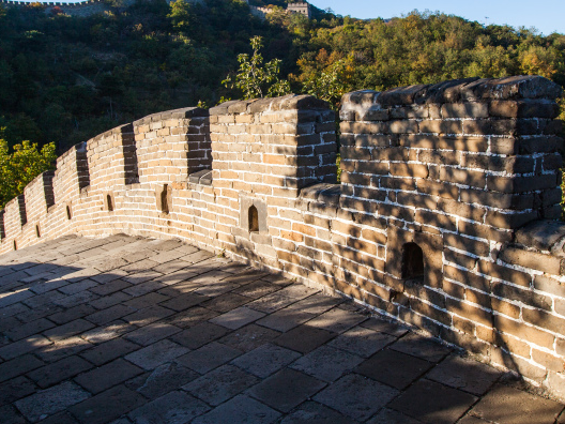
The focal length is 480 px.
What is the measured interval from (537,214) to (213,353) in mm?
1843

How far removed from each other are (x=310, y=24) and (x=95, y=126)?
31.2 meters

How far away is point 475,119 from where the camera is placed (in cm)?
224

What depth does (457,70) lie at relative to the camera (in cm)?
4060

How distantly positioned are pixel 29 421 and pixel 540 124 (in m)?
2.72

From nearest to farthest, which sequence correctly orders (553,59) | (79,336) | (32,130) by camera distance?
1. (79,336)
2. (32,130)
3. (553,59)

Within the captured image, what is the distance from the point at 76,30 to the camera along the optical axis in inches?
2106

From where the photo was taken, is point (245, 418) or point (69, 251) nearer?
point (245, 418)

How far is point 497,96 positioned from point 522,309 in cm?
97

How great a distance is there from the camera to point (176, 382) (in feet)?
8.31

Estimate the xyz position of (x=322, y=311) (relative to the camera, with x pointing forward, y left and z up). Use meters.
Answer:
(3.19, -0.26, -0.62)

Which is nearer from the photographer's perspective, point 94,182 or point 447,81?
point 447,81

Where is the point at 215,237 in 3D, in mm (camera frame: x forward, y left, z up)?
(4582, 623, -215)

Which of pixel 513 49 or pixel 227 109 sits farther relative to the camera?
pixel 513 49

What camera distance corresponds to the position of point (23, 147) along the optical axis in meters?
15.5

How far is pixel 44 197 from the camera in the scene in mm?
9020

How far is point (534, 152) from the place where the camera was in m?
2.18

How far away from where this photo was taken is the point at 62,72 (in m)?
43.8

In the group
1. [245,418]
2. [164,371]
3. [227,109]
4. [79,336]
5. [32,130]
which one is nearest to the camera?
[245,418]

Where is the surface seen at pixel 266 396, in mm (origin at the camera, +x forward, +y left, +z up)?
(2331, 68, -839)

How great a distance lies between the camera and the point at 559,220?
2318 millimetres

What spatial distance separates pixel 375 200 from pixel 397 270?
43cm

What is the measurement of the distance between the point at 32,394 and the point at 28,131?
3461cm
